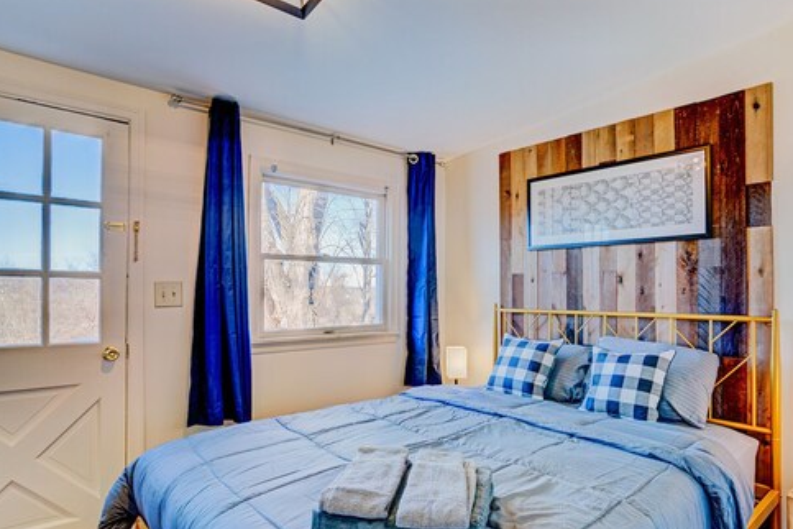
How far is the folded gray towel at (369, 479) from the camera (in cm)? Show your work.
Endpoints: (319, 509), (407, 450)
Actual size ≈ 26.4 cm
Size in pixels = √((407 - 319)² + (509 - 450)²) = 106 px
Focal length ≈ 460 px
Distance from the camera = focal length · actual size / size in pixels = 460 · 26.4 / 106 = 114.6 cm
